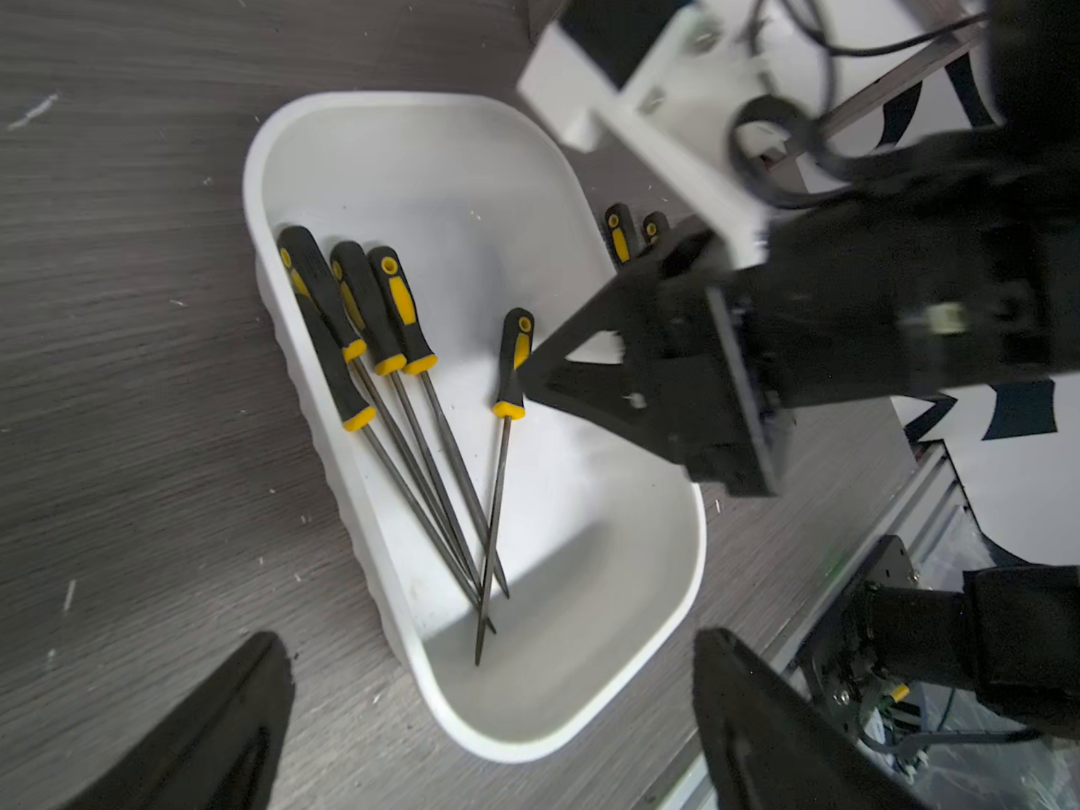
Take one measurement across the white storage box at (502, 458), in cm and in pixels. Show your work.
True size: about 24.7 cm
Opposite edges: (362, 93), (599, 711)
Size in pixels = sqrt((599 - 362)^2 + (711 - 93)^2) = 662 px
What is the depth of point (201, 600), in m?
0.183
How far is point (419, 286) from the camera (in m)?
0.262
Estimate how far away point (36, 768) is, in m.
0.152
